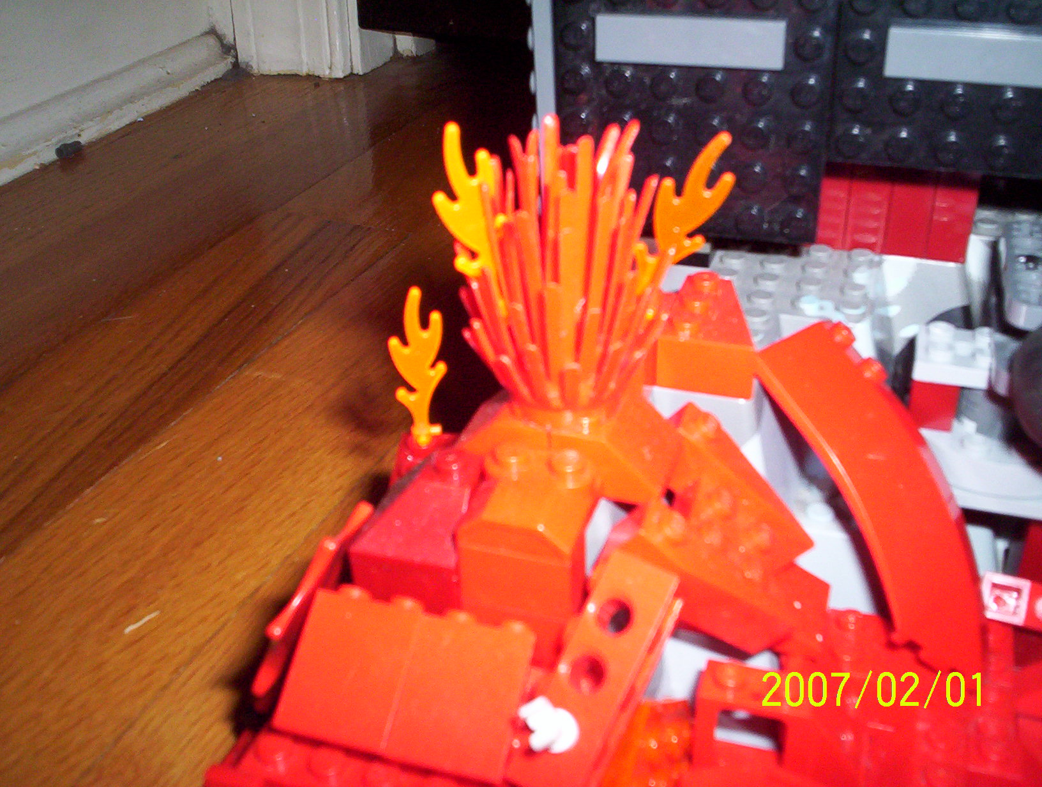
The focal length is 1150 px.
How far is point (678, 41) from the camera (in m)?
0.19
